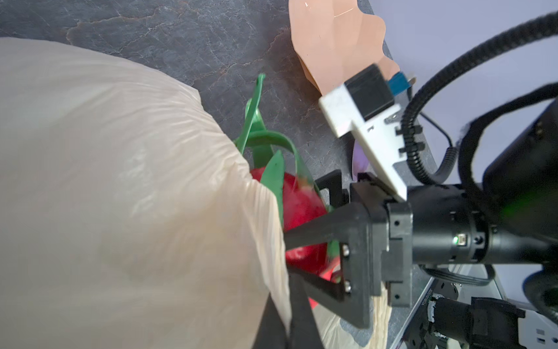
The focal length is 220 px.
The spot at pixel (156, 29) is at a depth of 28.0 centimetres.
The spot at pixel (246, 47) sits 34.2 centimetres from the camera.
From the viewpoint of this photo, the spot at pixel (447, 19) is 47.6 centimetres away.
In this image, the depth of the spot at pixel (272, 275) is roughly 8.9 centimetres.
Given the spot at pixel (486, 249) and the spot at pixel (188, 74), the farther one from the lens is the spot at pixel (188, 74).
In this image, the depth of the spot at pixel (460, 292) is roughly 51.9 centimetres.
